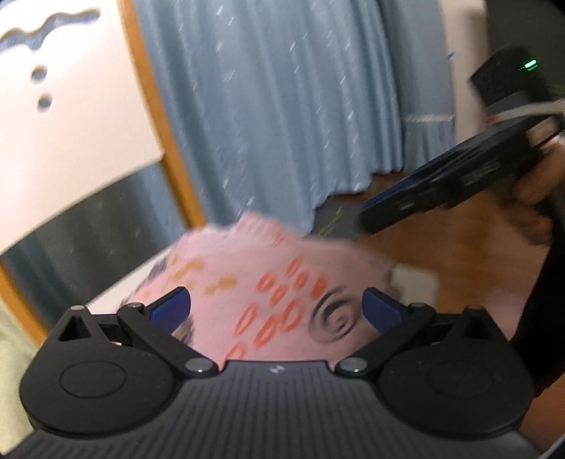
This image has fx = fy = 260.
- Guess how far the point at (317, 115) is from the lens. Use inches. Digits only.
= 40.6
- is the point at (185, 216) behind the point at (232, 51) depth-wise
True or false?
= False
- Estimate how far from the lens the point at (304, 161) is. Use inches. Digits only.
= 39.3
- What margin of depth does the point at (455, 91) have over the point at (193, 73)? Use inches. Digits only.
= 20.6
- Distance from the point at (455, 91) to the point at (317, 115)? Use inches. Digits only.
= 36.5
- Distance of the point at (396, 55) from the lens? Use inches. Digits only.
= 41.8
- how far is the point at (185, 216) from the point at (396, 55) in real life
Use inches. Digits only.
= 53.2
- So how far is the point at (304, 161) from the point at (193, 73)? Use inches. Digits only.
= 21.5
